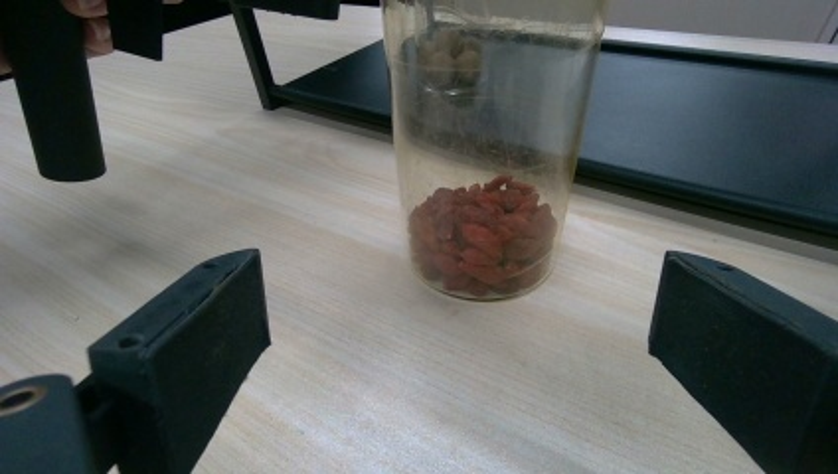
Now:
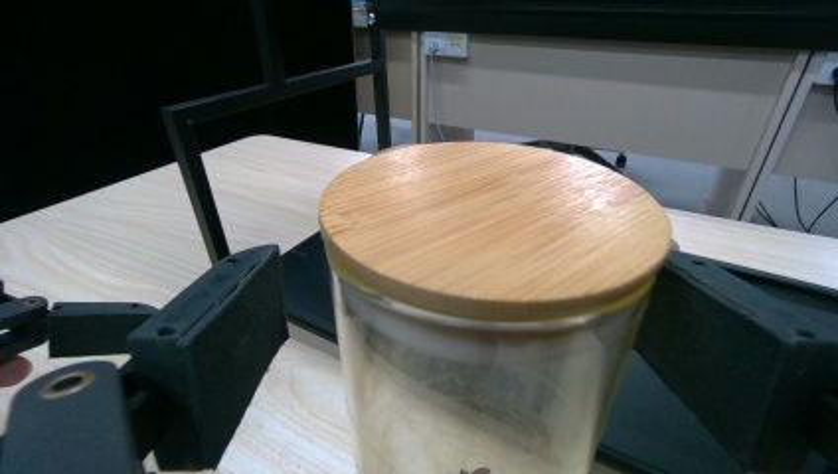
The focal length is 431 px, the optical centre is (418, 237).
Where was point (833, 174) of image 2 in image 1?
out of view
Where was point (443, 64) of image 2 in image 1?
out of view
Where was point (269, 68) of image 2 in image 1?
out of view
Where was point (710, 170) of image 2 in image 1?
hidden
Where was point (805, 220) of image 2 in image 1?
out of view
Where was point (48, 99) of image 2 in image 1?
out of view
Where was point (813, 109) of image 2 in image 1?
out of view
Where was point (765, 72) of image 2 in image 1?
out of view
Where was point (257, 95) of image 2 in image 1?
out of view
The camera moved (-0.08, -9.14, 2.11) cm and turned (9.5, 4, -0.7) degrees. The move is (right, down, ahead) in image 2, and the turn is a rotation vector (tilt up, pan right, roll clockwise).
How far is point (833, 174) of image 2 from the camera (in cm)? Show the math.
Same point in image 1: out of view, so can't triangulate
Estimated depth ≈ 125.7 cm
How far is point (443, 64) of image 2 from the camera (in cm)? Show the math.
Same point in image 1: out of view, so can't triangulate
Estimated depth ≈ 172.4 cm
